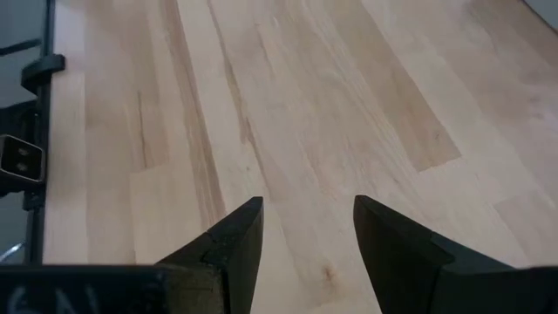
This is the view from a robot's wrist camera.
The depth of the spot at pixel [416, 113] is 11.6 in.
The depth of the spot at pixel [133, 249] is 10.6 in.
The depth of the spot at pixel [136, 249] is 10.5 in.
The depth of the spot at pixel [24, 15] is 16.9 in.
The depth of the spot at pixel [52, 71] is 14.6 in.
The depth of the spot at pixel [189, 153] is 11.9 in.
